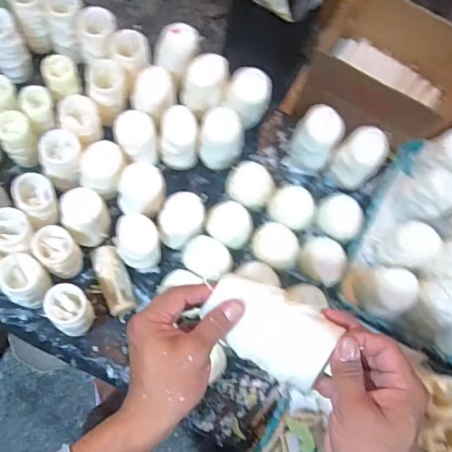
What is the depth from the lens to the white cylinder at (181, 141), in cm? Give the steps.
Edge pixels: (180, 105), (177, 170)
True span parallel to the image plane ≈ 11.0 cm
Span in pixels = sqrt((180 - 177)^2 + (170 - 105)^2) = 65 px
Focal length ≈ 430 px
Distance = focal length * true span / span in pixels = 430 * 11.0 / 65 = 72.8 cm
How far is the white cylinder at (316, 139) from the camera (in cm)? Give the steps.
Edge pixels: (331, 108), (294, 167)
True span parallel to the image plane ≈ 12.0 cm
Span in pixels = sqrt((331 - 294)^2 + (167 - 108)^2) = 70 px
Distance = focal length * true span / span in pixels = 430 * 12.0 / 70 = 73.7 cm
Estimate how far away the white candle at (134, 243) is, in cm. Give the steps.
Edge pixels: (137, 213), (137, 272)
True span parallel to the image plane ≈ 9.6 cm
Span in pixels = 272 - 213 = 59 px
Distance = focal length * true span / span in pixels = 430 * 9.6 / 59 = 70.0 cm
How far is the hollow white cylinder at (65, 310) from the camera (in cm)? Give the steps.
Edge pixels: (70, 283), (70, 336)
True span parallel to the image plane ≈ 8.2 cm
Span in pixels = 336 - 283 = 53 px
Distance = focal length * true span / span in pixels = 430 * 8.2 / 53 = 66.5 cm
